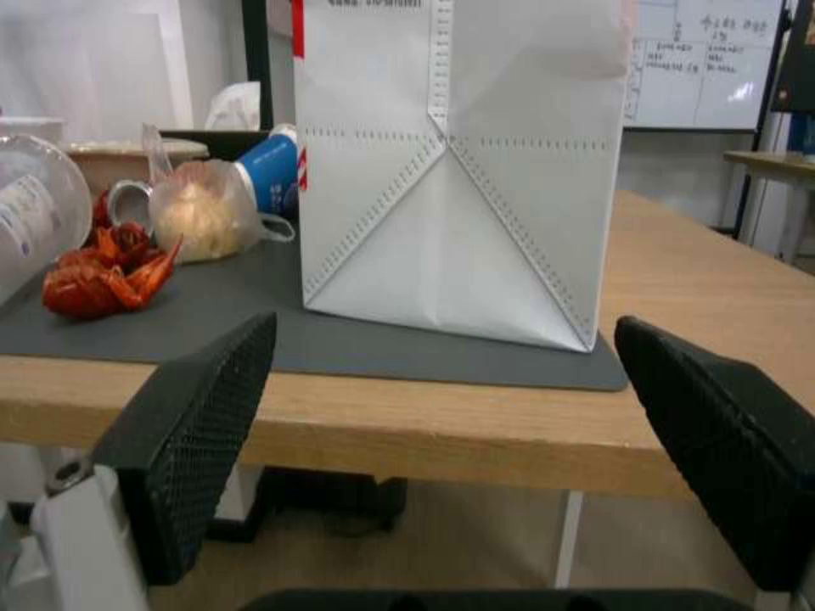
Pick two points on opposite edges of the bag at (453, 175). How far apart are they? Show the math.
Real span ≈ 18.2 cm
Endpoints: (300, 175), (615, 175)
Span in pixels = 615 - 300 = 315 px
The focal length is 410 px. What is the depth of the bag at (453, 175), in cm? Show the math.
Depth = focal length · real span / span in pixels = 410 · 18.2 / 315 = 23.7 cm
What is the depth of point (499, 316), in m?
0.24
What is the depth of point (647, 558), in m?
1.05
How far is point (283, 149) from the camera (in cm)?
49.8
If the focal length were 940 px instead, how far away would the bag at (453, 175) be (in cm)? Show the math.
Depth = focal length · real span / span in pixels = 940 · 18.2 / 315 = 54.3 cm
